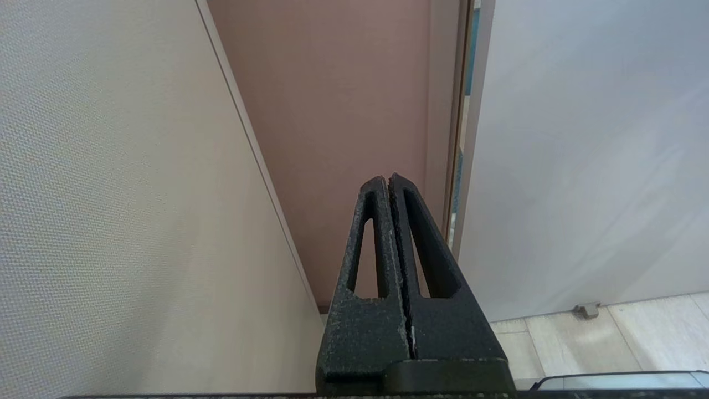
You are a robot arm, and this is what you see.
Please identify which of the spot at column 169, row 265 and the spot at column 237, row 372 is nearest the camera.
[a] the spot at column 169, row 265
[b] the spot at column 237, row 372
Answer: a
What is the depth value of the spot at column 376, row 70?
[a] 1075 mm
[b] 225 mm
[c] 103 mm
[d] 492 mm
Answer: d
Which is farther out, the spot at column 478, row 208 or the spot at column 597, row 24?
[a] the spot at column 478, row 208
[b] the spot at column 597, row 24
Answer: a
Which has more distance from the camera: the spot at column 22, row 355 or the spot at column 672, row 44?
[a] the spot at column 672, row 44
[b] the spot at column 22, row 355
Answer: a
